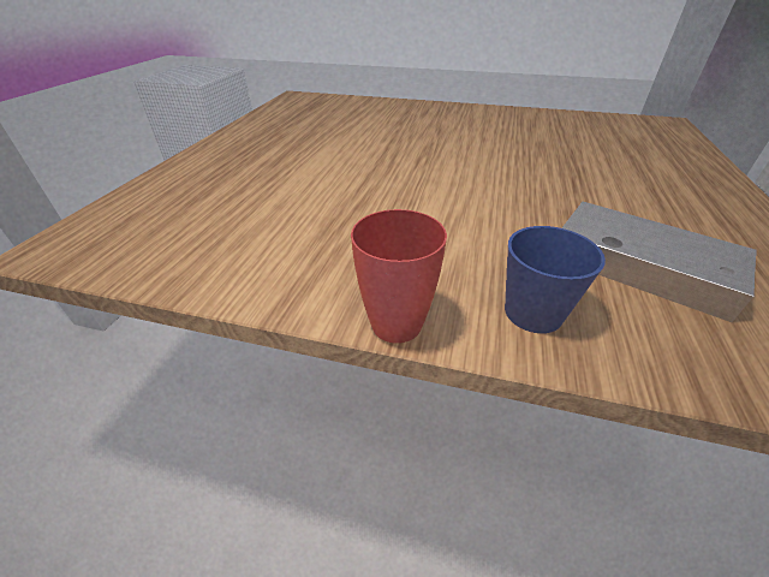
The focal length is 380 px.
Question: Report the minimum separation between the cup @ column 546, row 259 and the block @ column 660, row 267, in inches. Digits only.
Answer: 2.8

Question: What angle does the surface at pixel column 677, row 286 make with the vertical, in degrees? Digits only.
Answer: 0

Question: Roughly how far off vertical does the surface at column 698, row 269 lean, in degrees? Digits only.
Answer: 90

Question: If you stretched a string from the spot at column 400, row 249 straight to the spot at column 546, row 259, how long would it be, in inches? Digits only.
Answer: 6.0

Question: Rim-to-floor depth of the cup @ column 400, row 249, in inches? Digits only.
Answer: 4.0

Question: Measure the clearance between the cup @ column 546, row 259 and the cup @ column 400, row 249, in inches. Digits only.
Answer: 2.5

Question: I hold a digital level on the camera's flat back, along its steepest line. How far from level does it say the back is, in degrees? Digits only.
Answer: 49

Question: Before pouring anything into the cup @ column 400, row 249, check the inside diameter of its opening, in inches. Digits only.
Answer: 3.0

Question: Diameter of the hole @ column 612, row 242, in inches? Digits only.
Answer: 0.8

